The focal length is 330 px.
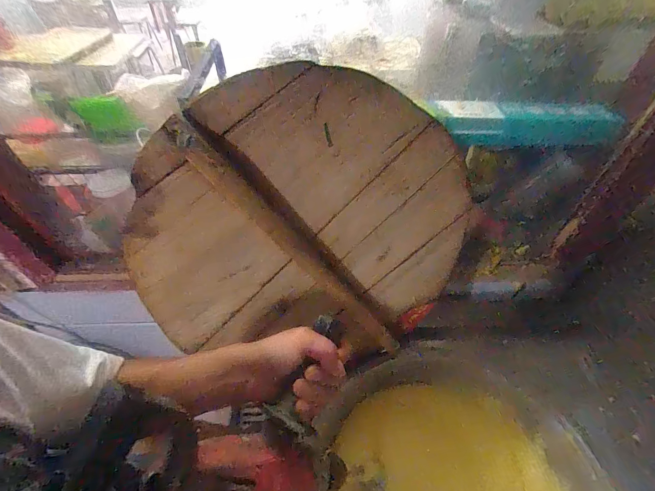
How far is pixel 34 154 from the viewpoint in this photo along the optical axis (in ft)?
1.927

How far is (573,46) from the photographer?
566 millimetres

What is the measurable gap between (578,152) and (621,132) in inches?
2.26

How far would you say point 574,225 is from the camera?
629mm

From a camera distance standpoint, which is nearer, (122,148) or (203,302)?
(203,302)

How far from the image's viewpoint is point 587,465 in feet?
1.874

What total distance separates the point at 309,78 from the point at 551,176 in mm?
463

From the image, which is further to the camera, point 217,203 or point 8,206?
point 8,206

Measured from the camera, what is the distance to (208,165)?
0.401 m

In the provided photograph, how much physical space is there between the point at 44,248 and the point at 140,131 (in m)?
0.301

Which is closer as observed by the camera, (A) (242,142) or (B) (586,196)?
(A) (242,142)

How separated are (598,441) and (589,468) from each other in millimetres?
51

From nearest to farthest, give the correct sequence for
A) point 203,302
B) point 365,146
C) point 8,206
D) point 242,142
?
point 242,142
point 365,146
point 203,302
point 8,206

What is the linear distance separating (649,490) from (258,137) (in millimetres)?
823

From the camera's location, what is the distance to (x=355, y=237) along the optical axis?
51.4cm

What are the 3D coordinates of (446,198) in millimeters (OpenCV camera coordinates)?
(190, -76, 525)

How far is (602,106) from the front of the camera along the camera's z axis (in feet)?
1.627

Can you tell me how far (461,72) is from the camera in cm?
60.7

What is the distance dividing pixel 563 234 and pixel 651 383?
289mm

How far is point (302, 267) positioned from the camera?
527 millimetres

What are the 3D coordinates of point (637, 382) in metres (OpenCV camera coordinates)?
(0.548, 0.242, 0.580)

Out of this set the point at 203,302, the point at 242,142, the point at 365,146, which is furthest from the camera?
the point at 203,302

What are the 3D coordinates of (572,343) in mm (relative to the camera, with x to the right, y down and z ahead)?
(489, 195, 654)
